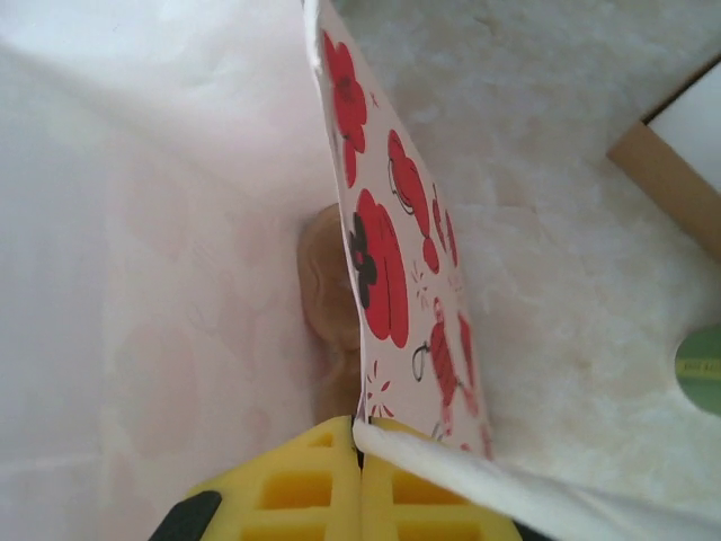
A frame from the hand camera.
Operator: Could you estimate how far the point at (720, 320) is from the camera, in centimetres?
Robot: That's 33.4 cm.
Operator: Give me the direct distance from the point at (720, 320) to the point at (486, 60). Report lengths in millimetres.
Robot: Close to 286 mm.
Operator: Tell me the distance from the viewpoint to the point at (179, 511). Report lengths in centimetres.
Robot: 5.9 cm from the camera.
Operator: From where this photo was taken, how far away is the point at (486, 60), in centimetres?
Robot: About 39.7 cm from the camera.
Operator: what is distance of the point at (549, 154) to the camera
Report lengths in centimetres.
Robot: Close to 37.4 cm.
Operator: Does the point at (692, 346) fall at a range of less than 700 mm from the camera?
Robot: yes
